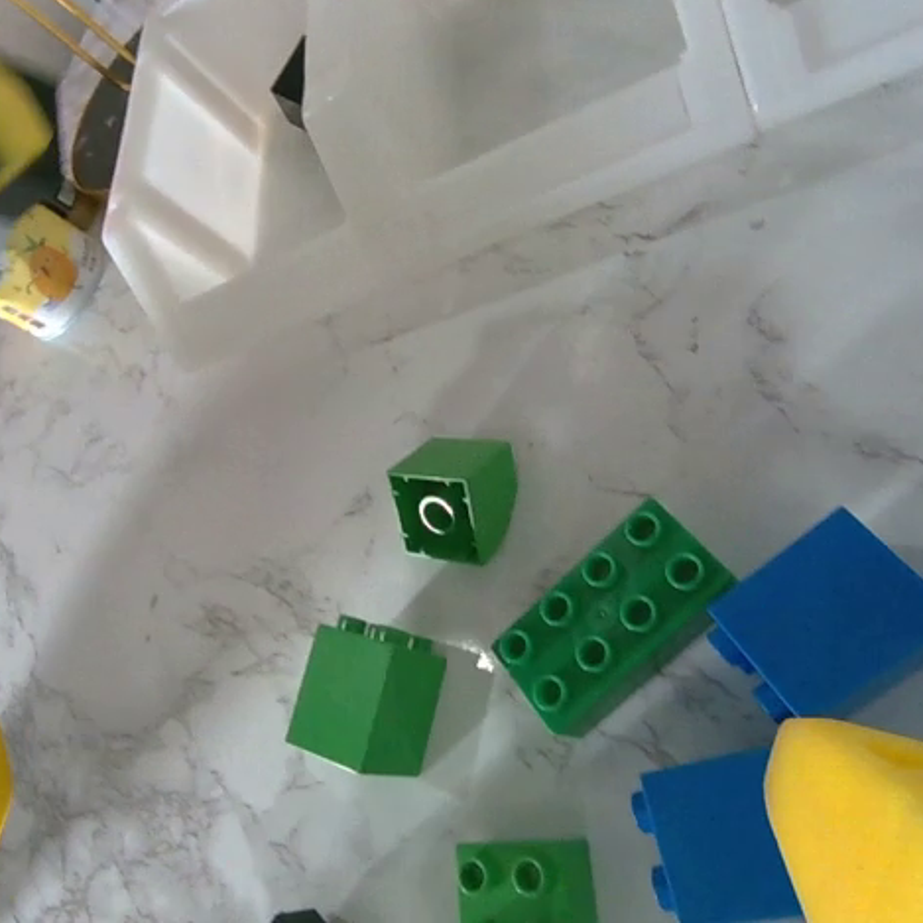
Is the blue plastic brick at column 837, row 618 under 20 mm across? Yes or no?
No.
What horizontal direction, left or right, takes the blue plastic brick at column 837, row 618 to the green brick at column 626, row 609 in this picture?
Left.
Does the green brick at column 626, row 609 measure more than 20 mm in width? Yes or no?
Yes.
